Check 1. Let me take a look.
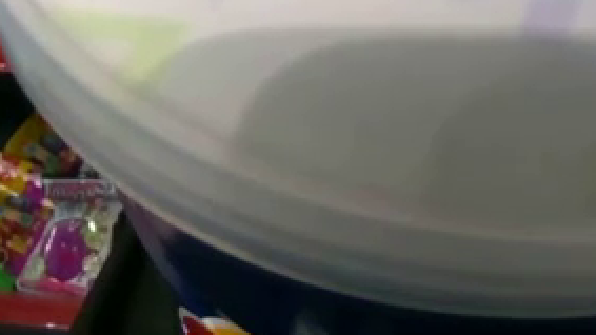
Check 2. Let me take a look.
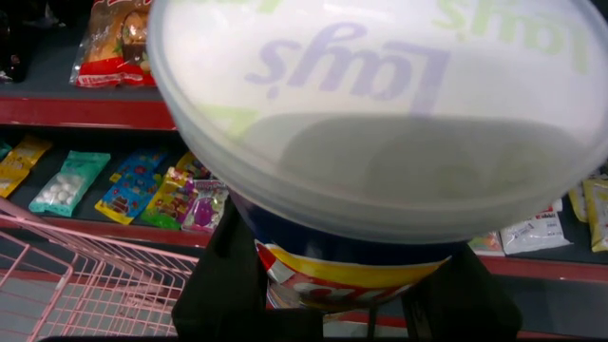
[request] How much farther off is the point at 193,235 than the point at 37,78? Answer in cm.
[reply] Something like 26 centimeters.
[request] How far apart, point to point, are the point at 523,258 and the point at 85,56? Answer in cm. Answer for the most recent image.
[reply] Around 89 centimeters.
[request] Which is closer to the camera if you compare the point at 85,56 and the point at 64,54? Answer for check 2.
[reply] It's the point at 85,56.
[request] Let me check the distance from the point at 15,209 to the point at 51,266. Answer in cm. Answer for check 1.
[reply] It's about 9 centimeters.
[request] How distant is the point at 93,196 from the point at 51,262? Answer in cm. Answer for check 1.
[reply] Just about 8 centimeters.
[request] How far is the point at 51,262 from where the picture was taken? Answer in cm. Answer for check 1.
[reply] About 75 centimeters from the camera.
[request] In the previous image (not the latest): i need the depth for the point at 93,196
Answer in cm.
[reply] 77 centimeters.
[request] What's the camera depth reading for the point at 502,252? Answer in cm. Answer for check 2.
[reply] The depth is 66 centimeters.
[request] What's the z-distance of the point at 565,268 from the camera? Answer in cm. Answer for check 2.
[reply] 66 centimeters.
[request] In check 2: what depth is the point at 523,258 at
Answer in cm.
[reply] It's about 66 centimeters away.
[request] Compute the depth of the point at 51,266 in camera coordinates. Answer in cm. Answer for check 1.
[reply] That's 75 centimeters.
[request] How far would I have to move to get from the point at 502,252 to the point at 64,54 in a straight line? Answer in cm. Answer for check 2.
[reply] About 91 centimeters.
